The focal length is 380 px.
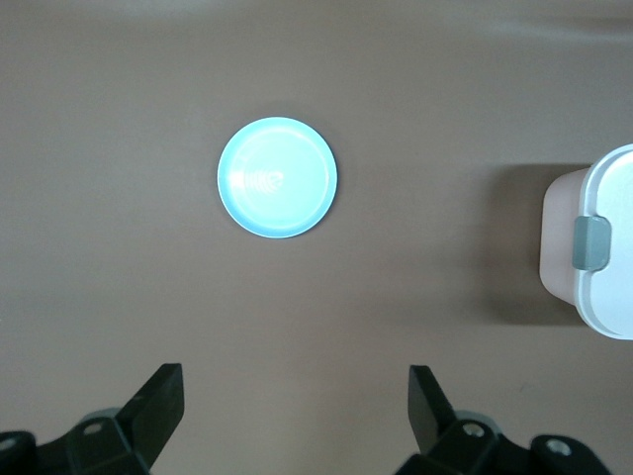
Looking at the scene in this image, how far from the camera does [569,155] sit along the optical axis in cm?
60.0

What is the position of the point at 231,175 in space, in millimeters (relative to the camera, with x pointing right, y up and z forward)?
(-139, 105, 607)

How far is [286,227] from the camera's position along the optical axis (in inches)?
24.07

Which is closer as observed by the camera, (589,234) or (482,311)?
(589,234)

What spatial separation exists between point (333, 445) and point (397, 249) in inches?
13.69

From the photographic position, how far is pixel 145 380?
644mm

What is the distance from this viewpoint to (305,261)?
62.2cm

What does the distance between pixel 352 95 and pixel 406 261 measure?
27.7cm

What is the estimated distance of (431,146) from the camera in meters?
0.60

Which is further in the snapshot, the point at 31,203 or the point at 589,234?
the point at 31,203

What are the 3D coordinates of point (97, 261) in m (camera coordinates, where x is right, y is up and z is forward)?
(-0.368, -0.033, 0.630)

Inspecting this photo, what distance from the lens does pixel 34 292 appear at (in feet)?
2.09

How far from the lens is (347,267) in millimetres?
622

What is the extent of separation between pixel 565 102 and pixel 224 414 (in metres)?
0.75

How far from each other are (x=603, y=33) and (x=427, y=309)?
1.655ft

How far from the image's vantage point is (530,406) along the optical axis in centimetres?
63.2
